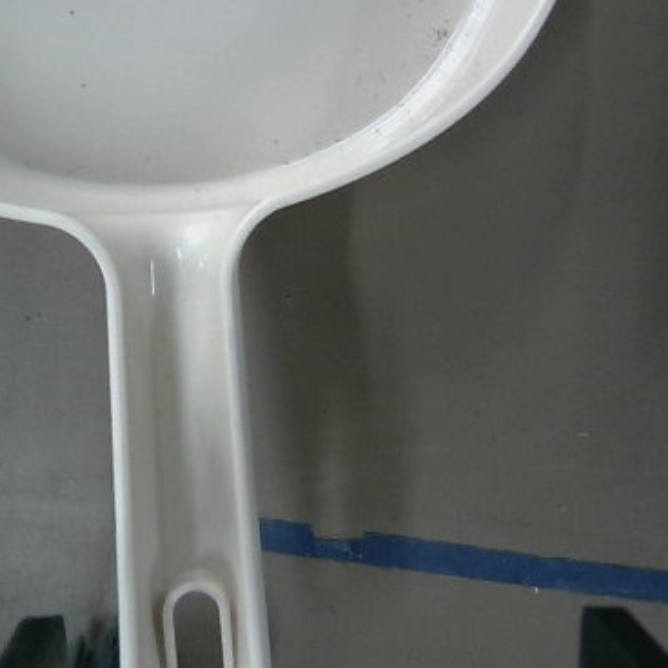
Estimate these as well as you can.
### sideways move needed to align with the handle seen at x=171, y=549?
30 mm to the left.

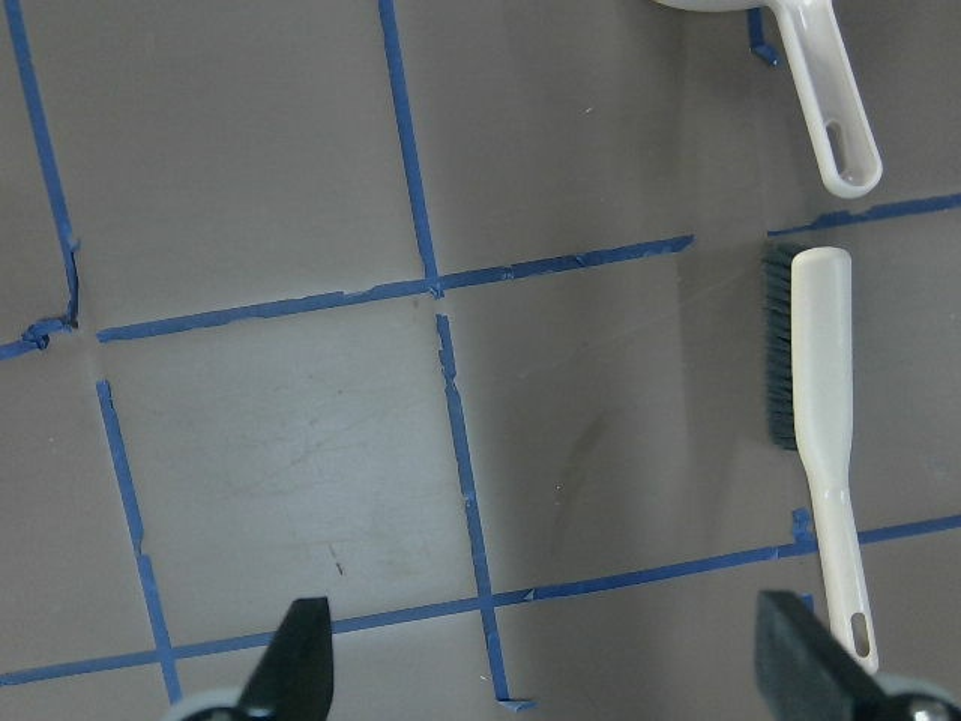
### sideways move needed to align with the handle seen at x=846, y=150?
200 mm to the right.

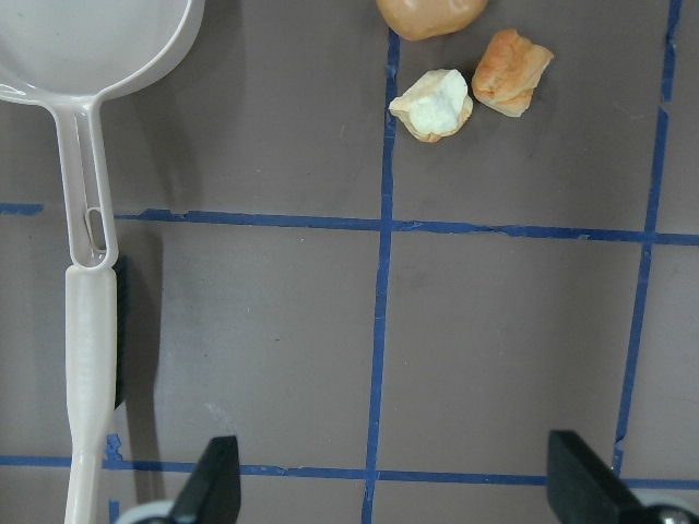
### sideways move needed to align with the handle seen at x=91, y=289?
220 mm to the left.

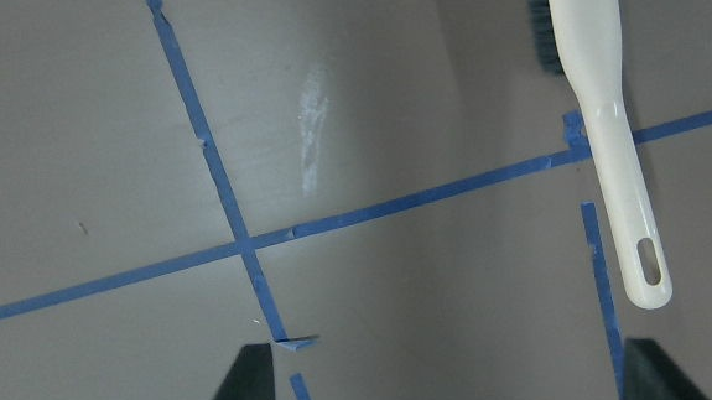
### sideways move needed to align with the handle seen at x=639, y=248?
125 mm to the right.

